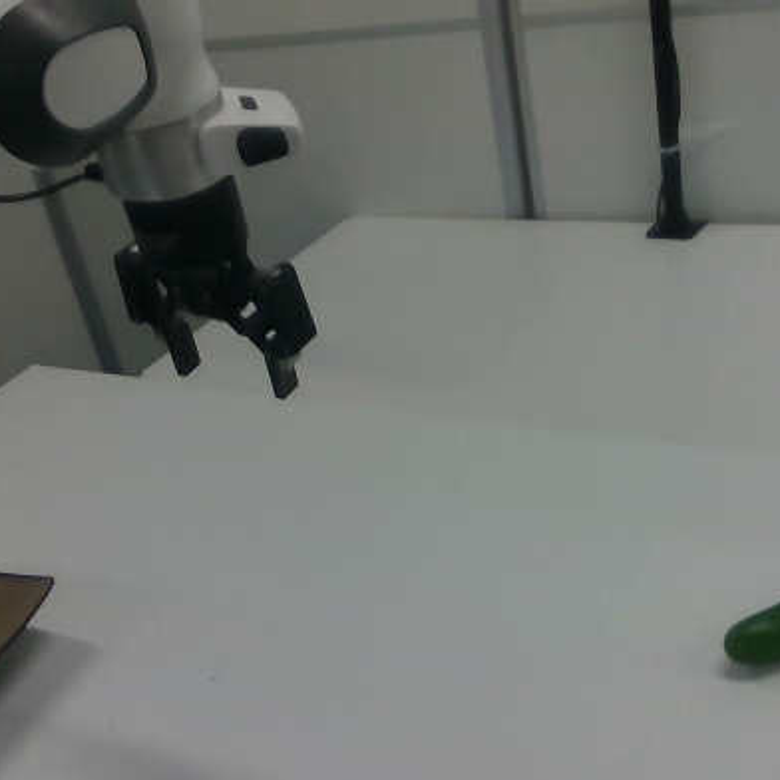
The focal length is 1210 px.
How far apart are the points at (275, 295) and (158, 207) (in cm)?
9.3
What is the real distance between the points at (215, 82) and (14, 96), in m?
0.158
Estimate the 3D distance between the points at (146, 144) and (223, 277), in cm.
11.2
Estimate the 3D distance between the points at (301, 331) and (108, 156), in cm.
17.2
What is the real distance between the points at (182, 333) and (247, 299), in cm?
8.3
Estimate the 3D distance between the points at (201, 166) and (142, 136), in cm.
4.1
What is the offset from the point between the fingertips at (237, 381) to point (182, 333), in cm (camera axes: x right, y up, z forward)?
-4.1, 3.6, 0.0
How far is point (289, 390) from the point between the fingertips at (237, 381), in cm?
5.5
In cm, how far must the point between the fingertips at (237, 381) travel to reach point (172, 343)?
5.5
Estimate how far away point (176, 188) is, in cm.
75.3
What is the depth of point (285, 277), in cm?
81.0
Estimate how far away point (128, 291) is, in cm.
87.5
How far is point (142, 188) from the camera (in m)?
0.753
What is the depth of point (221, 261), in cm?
80.1
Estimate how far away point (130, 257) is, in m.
0.858
